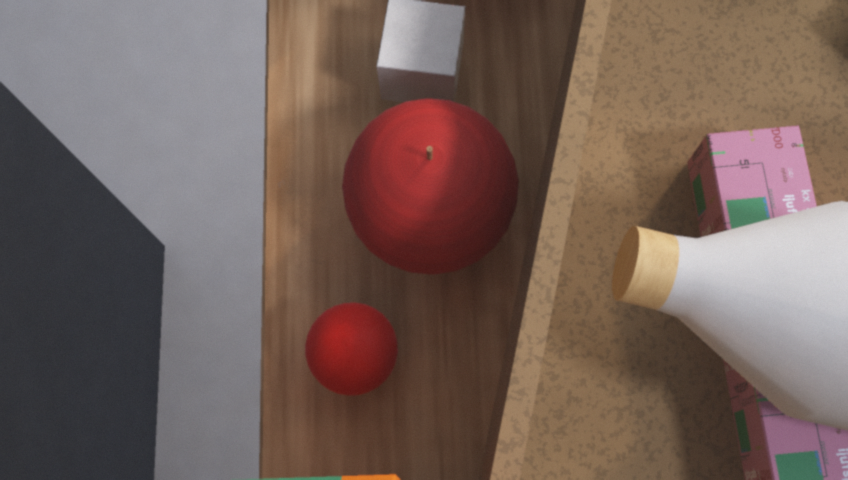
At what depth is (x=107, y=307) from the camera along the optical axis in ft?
3.835

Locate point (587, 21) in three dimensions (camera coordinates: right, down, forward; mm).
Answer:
(65, -86, 375)

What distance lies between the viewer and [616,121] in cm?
48.9

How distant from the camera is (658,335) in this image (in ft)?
1.499

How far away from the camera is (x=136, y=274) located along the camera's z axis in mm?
1289

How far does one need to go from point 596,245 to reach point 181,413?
102.3cm

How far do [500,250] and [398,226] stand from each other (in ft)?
0.265

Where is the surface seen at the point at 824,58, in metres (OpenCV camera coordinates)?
(0.210, -0.095, 0.497)

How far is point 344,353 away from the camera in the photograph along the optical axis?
1.368 ft

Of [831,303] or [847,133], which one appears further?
[847,133]

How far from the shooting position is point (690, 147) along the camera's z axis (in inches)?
19.05

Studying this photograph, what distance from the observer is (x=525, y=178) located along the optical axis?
48.4 cm

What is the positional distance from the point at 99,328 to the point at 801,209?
909 millimetres

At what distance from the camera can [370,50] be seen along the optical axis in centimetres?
50.5

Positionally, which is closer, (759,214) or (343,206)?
(759,214)

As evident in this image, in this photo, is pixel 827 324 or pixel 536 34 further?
pixel 536 34

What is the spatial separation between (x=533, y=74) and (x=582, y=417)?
0.591 ft
